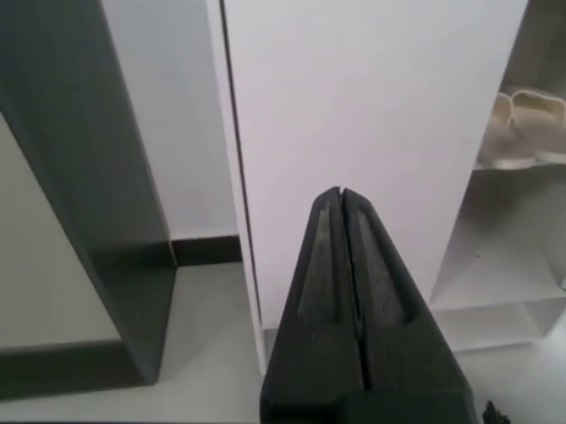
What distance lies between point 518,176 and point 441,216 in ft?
1.118

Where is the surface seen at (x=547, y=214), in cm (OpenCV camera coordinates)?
(43.1, 0.4, 62.6)

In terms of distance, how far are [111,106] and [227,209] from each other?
28.4 centimetres

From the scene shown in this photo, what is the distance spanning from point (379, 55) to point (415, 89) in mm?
49

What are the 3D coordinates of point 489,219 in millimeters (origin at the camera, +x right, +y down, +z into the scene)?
(373, 13, 701)

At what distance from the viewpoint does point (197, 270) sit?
2.743 feet

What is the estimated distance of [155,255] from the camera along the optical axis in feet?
2.336

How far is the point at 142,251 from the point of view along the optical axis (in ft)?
2.102

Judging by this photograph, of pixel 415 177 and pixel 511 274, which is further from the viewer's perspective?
pixel 511 274

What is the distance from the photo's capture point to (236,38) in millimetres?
307

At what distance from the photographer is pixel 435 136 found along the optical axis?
0.384 metres

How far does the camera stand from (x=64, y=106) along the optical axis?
17.12 inches

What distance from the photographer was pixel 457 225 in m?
0.693

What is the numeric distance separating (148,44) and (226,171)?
235mm

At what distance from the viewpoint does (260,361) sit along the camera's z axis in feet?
2.041

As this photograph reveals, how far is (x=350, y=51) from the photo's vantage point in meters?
0.324

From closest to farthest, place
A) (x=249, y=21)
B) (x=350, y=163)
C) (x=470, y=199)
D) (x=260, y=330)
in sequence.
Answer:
(x=249, y=21)
(x=350, y=163)
(x=260, y=330)
(x=470, y=199)

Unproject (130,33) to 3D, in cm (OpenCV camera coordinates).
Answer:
(-21.3, -24.9, 57.7)

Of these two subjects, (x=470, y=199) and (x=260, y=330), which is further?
(x=470, y=199)

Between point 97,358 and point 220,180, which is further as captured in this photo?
point 220,180

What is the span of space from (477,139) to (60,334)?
21.96 inches

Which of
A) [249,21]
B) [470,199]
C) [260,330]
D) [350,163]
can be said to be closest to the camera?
[249,21]

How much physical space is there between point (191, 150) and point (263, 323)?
12.65 inches
